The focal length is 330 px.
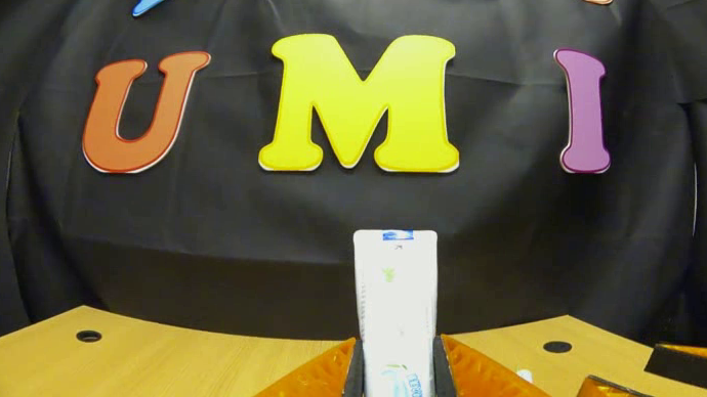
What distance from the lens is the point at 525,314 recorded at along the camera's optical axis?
54.7 cm

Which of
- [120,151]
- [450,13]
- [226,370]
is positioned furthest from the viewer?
[450,13]

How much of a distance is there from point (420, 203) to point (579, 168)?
0.321 m

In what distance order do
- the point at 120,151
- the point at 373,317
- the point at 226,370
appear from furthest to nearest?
the point at 120,151 → the point at 226,370 → the point at 373,317

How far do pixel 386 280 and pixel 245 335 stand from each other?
1.632 ft

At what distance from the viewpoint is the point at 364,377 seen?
0.393 ft

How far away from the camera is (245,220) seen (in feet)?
1.694

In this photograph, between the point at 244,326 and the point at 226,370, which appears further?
the point at 244,326

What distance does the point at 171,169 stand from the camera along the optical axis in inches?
20.14

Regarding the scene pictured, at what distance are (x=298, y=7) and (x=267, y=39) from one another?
10.5cm

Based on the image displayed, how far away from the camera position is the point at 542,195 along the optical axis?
0.525 meters

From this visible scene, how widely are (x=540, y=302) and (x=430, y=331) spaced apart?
55.9 cm

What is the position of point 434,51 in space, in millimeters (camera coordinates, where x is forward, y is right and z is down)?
(547, 145, -316)

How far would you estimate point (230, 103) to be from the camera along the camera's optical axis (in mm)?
534

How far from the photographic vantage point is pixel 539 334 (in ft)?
1.623

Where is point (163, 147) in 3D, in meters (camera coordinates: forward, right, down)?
(0.513, -0.345, -0.101)

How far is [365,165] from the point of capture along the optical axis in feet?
1.769

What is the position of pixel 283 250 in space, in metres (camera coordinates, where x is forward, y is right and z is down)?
(0.517, -0.115, 0.094)

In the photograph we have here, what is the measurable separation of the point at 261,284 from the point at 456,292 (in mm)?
340

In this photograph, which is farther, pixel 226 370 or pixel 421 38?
pixel 421 38

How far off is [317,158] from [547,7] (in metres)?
0.669

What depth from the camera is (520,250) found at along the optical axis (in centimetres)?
53.3

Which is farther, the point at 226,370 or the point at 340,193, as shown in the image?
the point at 340,193
